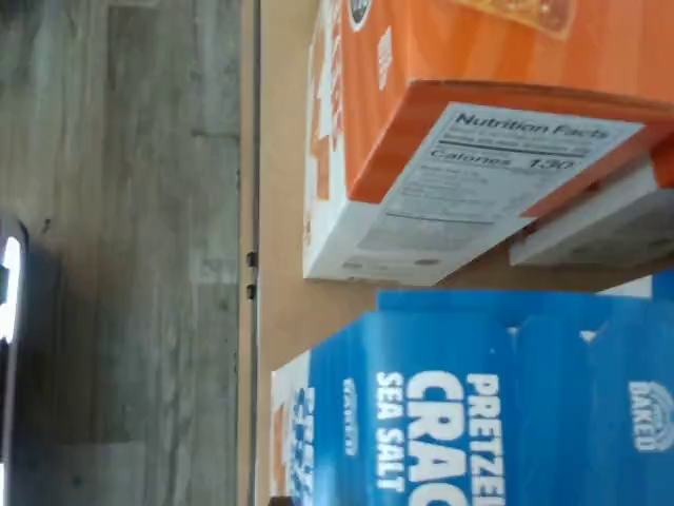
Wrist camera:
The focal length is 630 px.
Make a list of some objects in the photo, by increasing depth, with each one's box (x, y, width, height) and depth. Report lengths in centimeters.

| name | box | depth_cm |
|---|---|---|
| blue pretzel cracker box | [271, 291, 403, 215] | 11.8 |
| orange cracker box | [303, 0, 371, 286] | 16.1 |
| orange cracker box | [510, 141, 164, 127] | 27.7 |

